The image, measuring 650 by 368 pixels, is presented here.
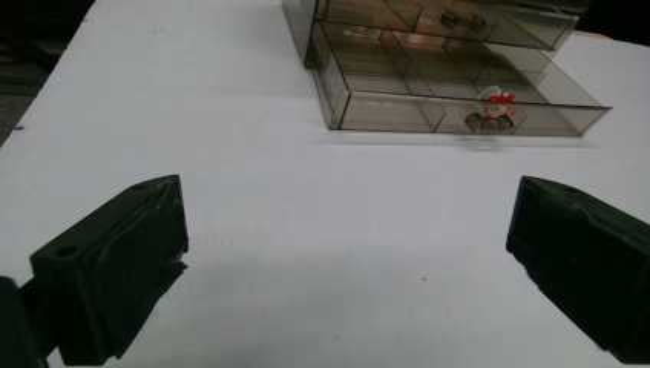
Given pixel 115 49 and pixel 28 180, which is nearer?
pixel 28 180

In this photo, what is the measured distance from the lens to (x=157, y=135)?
0.18 meters

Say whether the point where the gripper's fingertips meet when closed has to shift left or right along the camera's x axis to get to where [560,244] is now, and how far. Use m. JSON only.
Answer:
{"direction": "right", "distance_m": 0.045}

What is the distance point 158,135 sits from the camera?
0.18m

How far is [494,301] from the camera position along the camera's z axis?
15.6 centimetres

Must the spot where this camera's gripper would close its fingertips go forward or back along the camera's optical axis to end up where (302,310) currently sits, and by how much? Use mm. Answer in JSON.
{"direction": "forward", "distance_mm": 21}

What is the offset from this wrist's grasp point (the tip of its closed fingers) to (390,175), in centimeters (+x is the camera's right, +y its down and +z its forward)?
(2.9, -1.3, 8.6)

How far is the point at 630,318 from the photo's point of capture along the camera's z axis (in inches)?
2.47

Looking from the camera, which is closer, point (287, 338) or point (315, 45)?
point (287, 338)

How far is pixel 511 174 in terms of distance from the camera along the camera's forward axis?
0.741 ft

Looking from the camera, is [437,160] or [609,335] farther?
[437,160]

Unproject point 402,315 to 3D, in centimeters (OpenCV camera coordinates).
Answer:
(3.3, 5.6, 14.2)

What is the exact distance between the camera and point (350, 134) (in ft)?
0.72

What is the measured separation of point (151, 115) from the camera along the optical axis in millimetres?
192

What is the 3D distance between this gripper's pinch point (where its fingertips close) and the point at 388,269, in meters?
0.06

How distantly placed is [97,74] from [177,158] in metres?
0.09

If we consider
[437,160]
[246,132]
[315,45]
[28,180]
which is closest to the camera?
[28,180]

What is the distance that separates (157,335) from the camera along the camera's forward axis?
0.12 meters

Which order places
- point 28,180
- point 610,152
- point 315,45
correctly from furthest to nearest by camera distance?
point 610,152 → point 315,45 → point 28,180

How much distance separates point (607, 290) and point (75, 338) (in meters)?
0.10

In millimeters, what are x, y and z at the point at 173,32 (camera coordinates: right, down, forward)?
(-119, -119, 260)

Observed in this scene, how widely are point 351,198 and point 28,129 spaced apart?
16.9 cm

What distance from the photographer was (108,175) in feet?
0.52

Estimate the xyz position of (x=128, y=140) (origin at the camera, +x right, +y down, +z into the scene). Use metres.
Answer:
(-0.105, -0.023, 0.175)

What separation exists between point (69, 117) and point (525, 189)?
21.4cm

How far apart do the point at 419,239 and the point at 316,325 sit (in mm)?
71
